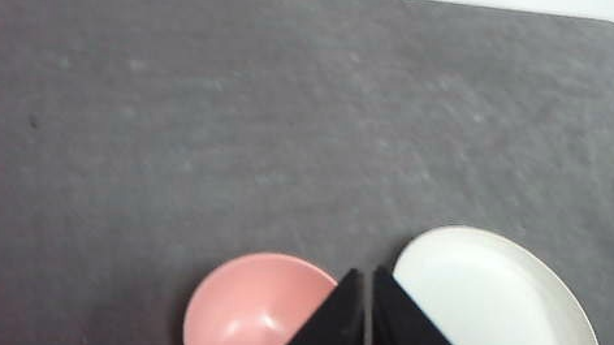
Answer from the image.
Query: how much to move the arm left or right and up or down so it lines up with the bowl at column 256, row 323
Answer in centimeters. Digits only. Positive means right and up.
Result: -8.5, -21.0
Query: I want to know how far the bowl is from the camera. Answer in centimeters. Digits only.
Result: 44.2
